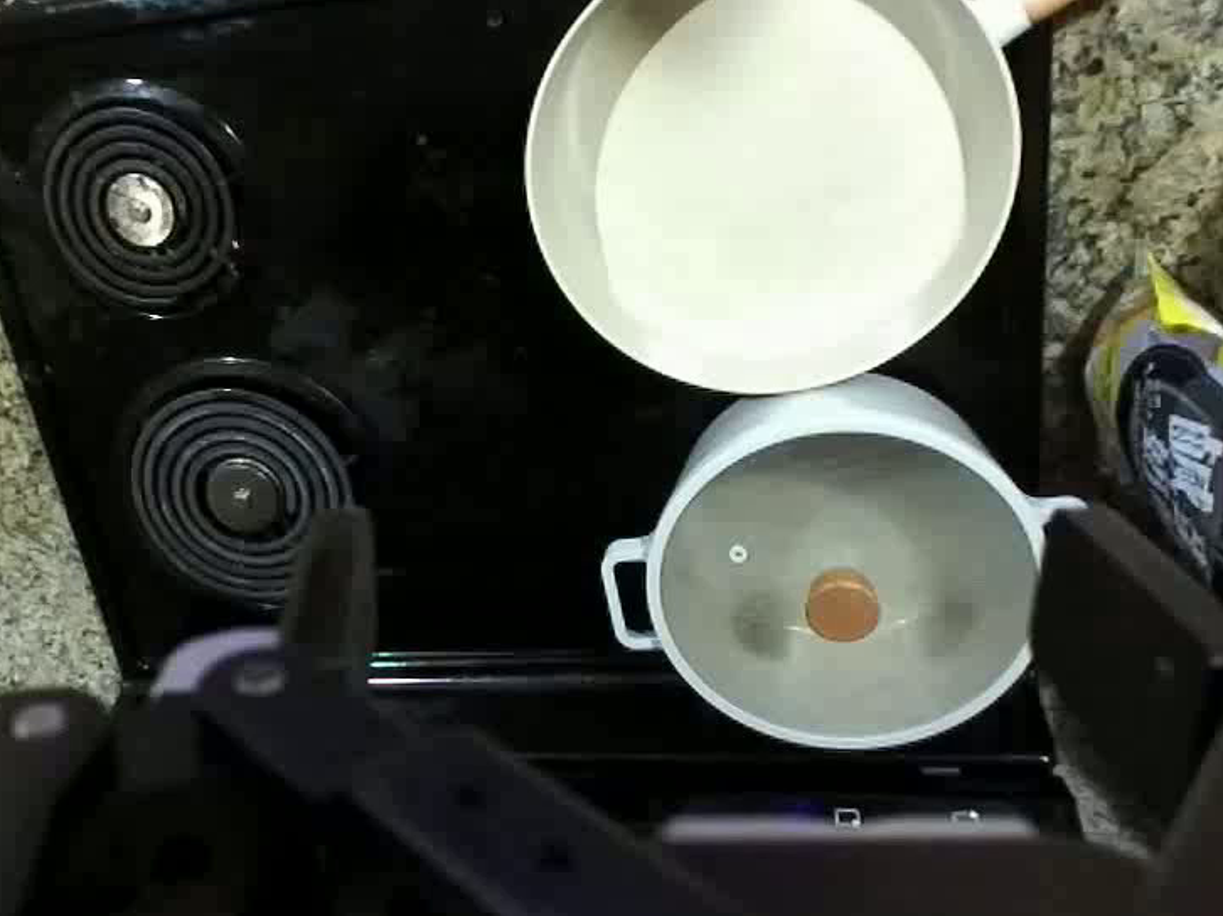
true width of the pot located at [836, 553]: 10.2 inches
